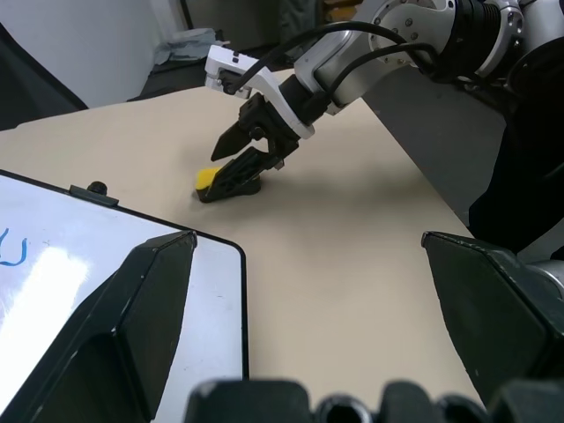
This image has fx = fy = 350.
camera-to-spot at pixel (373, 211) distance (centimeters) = 33
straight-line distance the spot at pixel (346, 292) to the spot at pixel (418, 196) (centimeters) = 13
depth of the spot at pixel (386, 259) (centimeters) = 28
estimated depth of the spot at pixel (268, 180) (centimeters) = 38
